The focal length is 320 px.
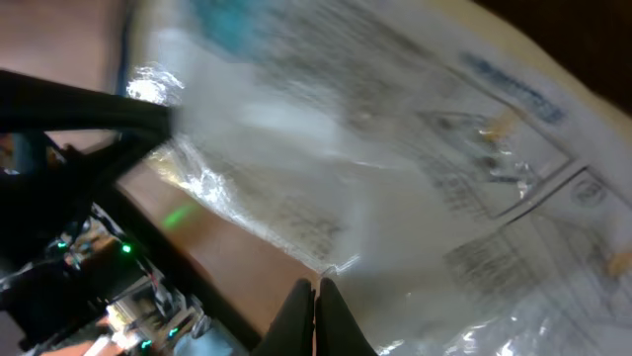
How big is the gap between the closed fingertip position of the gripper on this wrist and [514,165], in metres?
0.07

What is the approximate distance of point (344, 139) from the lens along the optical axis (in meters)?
0.12

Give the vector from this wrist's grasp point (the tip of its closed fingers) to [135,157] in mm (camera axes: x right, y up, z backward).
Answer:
(-75, 43, -40)

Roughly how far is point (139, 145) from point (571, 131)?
0.15 meters

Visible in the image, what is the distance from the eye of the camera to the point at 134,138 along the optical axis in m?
0.13

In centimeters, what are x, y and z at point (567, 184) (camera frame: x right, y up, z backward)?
(7.6, -0.2, -9.4)

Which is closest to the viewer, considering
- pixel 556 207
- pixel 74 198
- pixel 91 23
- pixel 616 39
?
pixel 616 39

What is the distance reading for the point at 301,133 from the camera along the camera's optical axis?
128 millimetres

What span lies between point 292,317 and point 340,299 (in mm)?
15

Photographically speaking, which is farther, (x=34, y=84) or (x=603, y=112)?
(x=34, y=84)

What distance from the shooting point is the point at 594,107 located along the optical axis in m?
0.08

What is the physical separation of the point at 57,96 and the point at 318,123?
9.0 cm

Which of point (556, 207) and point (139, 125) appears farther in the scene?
point (139, 125)

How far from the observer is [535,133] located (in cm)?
9.4

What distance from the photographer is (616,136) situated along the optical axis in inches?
3.24

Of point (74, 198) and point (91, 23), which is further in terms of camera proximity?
point (91, 23)

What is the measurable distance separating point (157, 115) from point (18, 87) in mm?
43

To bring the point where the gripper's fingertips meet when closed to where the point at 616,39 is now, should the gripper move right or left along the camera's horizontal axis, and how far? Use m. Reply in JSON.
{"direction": "right", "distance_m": 0.070}

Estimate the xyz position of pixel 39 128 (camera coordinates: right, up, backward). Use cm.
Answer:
(-8.7, 1.6, -10.1)

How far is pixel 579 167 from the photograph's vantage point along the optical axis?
9.1cm

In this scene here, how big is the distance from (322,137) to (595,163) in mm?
84

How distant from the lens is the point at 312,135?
126 mm

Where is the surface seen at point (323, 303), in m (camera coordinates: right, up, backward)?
(0.002, -0.030, -0.075)

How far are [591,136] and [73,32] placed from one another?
0.35m

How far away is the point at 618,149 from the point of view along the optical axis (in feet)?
0.27

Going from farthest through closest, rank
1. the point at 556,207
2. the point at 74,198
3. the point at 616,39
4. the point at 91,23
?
the point at 91,23, the point at 74,198, the point at 556,207, the point at 616,39
